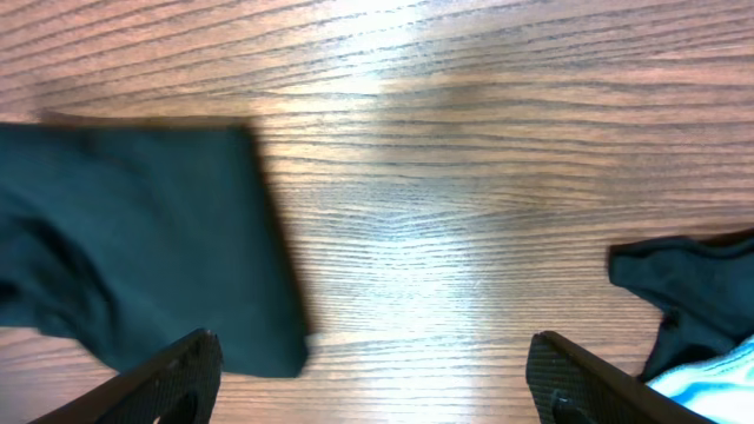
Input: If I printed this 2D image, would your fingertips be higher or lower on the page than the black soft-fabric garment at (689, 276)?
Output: lower
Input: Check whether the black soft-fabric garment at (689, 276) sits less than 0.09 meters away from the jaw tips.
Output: no
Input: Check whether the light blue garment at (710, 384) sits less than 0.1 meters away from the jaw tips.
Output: no
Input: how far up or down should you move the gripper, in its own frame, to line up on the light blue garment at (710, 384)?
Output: 0.112 meters down
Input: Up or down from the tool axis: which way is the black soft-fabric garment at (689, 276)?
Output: down
